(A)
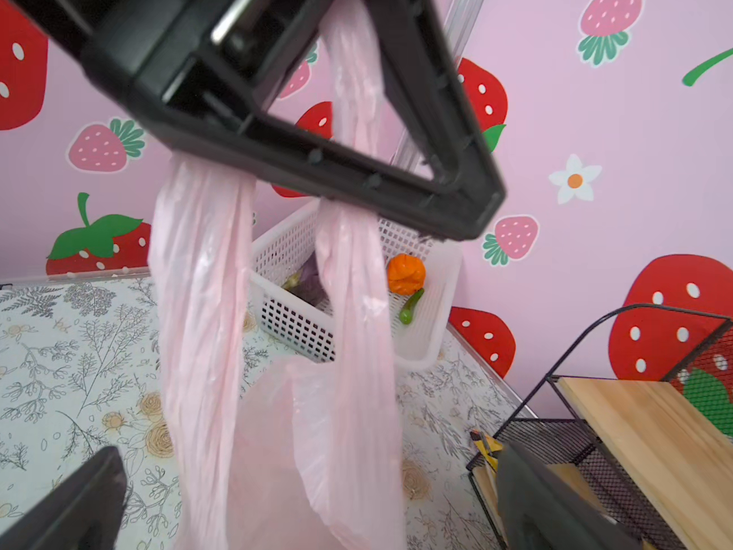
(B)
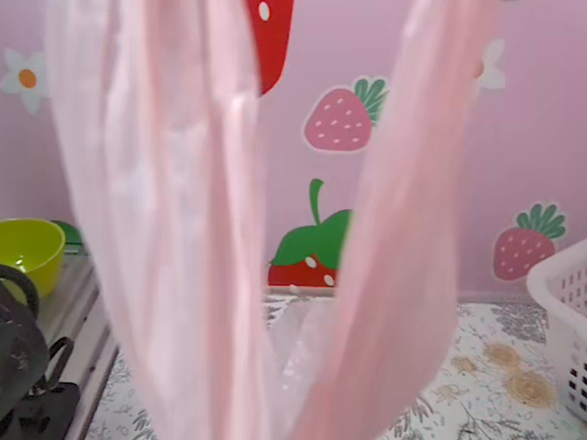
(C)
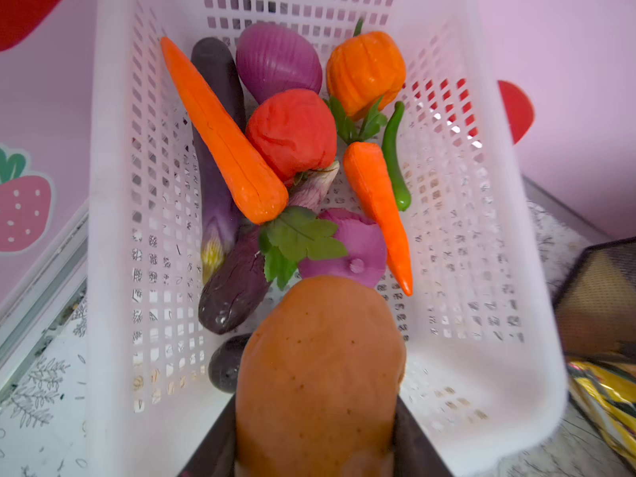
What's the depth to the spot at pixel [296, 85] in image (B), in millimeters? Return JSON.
{"result_mm": 591}
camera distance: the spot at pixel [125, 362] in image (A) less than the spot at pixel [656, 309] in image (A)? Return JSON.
{"result": true}
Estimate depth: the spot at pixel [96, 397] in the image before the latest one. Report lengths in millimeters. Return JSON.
{"result_mm": 498}
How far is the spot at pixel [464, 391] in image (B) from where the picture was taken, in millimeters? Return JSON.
{"result_mm": 513}
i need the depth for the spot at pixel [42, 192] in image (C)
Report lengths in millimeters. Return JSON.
{"result_mm": 214}
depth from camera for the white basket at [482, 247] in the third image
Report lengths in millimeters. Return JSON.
{"result_mm": 205}
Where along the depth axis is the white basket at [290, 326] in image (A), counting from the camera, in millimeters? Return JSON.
{"result_mm": 486}
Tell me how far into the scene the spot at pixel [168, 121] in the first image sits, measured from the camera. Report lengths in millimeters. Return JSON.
{"result_mm": 60}
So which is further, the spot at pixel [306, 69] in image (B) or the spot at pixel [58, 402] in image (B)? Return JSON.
{"result": "spot at pixel [306, 69] in image (B)"}
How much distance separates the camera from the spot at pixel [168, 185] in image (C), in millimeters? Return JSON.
{"result_mm": 186}
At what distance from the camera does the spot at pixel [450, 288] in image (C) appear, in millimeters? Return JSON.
{"result_mm": 229}
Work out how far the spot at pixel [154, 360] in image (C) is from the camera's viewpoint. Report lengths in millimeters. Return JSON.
{"result_mm": 146}
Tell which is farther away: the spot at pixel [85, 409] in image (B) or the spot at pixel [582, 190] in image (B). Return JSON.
{"result": "spot at pixel [582, 190] in image (B)"}
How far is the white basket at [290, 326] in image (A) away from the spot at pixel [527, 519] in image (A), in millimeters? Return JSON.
{"result_mm": 417}
